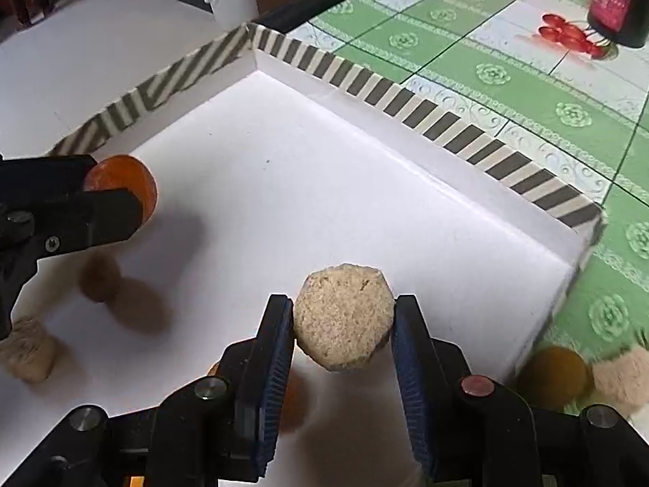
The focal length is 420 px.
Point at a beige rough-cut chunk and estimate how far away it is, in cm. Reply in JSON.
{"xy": [345, 304], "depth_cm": 11.1}
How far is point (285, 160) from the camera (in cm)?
21.3
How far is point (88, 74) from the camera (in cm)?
173.8
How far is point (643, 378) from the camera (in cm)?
11.3
